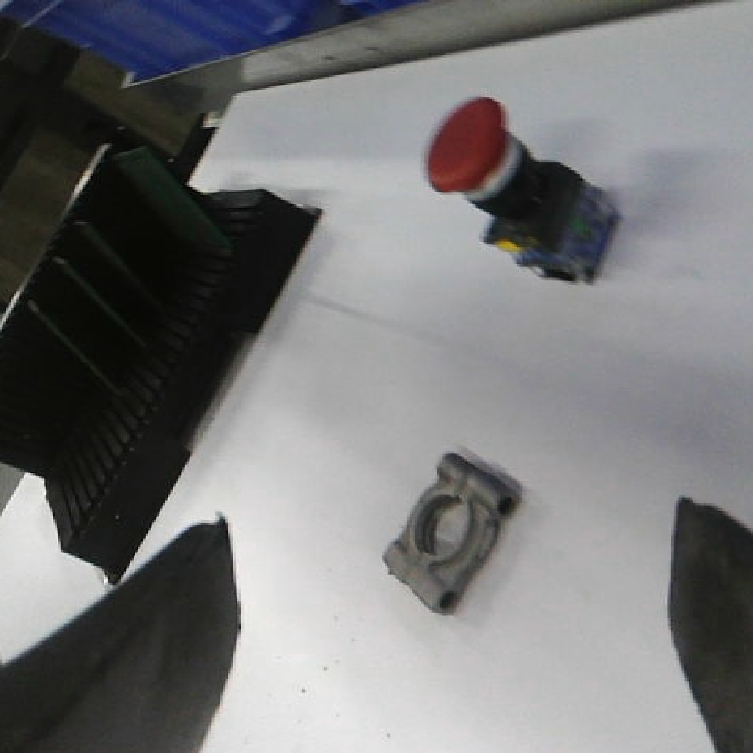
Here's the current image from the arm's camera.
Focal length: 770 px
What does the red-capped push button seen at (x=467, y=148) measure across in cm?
3.6
